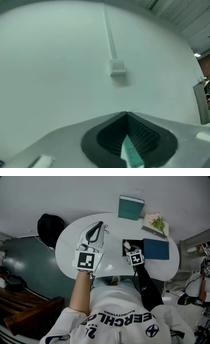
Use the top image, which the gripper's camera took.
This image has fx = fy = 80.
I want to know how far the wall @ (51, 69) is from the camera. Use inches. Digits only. 15.6
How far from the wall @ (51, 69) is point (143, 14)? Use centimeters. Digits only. 127.7
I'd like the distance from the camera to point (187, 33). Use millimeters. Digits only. 1216
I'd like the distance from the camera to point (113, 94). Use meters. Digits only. 0.430
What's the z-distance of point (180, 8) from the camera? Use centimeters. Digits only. 68.7
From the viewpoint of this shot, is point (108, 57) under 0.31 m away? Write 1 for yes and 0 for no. 0
